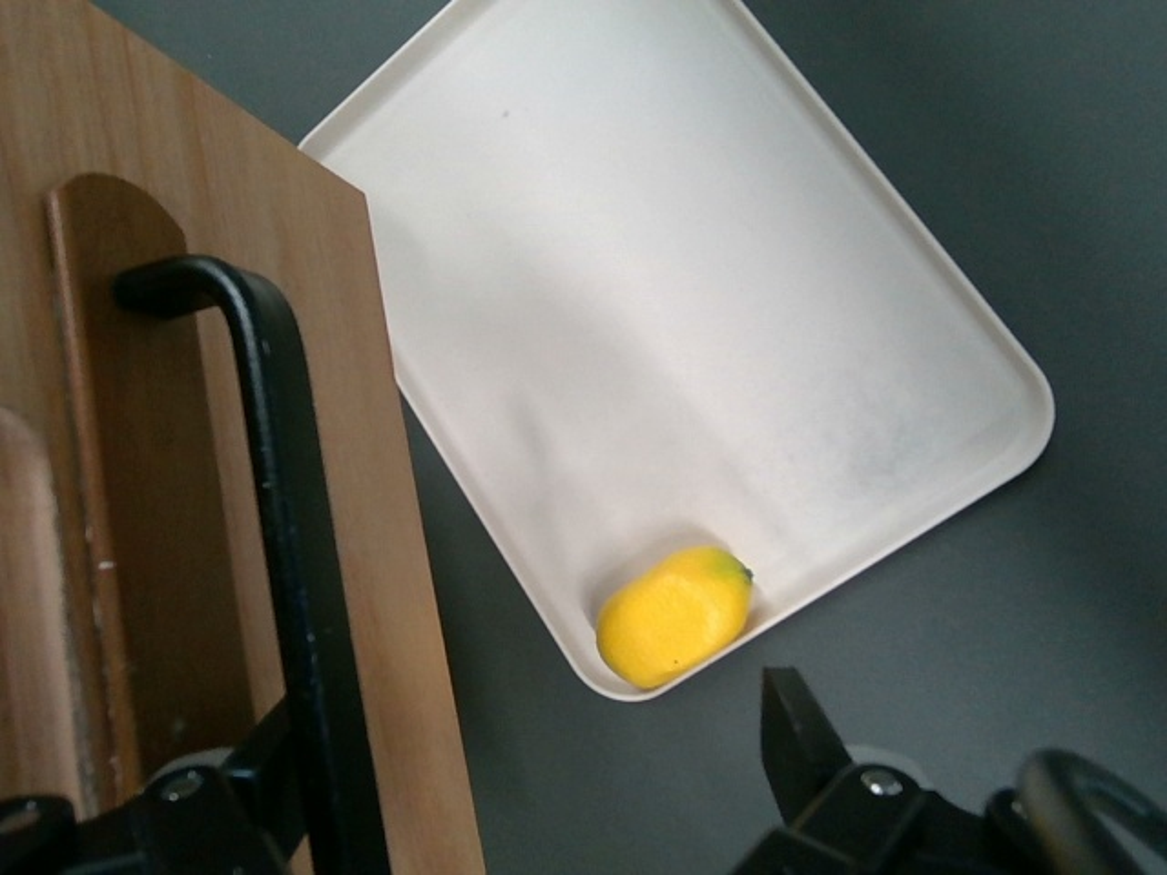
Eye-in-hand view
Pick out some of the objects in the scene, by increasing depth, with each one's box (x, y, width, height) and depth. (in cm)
1. wooden drawer: [0, 0, 483, 873], 14.6 cm
2. white tray: [301, 0, 753, 700], 37.5 cm

